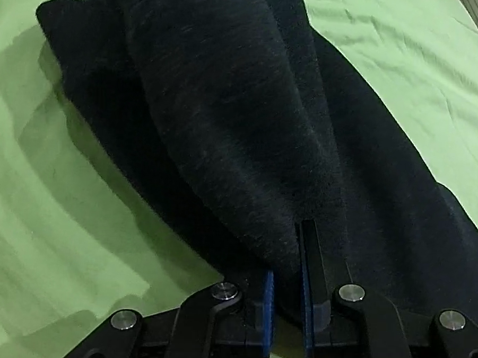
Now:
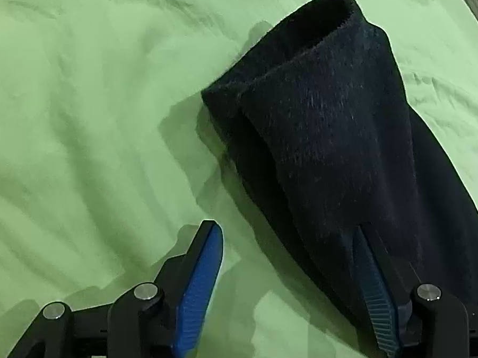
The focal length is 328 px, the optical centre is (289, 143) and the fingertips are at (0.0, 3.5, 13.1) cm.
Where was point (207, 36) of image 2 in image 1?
out of view
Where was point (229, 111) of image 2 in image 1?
[57, 21]
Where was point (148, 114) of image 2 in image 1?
out of view
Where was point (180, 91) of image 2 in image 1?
[28, 22]
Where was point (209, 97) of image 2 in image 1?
[41, 10]
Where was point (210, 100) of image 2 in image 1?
[42, 14]
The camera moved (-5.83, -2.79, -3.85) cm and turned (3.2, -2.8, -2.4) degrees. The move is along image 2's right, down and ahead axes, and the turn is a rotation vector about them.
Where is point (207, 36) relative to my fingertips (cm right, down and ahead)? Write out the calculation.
Same point in image 1: out of view, so can't triangulate
Depth by eye ~ 17.1 cm
Right of the camera ~ -4.5 cm
Down from the camera ~ -5.9 cm
From the fingertips = (right, down, depth) - fingertips = (-4.5, -5.9, 17.1) - (0.0, 3.5, 13.1) = (-4.5, -9.4, 4.0) cm
Would the fingertips close on that exact spot? no
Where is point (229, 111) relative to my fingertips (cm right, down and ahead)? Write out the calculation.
Same point in image 1: (57, 21)
Lens distortion: too large to triangulate
Depth by eye ~ 14.8 cm
Right of the camera = (x - centre x) * depth / focal length = (229 - 289) * 14.8 / 328 = -2.7 cm
Down from the camera = (y - centre y) * depth / focal length = (111 - 143) * 14.8 / 328 = -1.4 cm
From the fingertips = (right, down, depth) - fingertips = (-2.7, -1.4, 14.8) - (0.0, 3.5, 13.1) = (-2.7, -4.9, 1.7) cm
Would the fingertips close on that exact spot? no
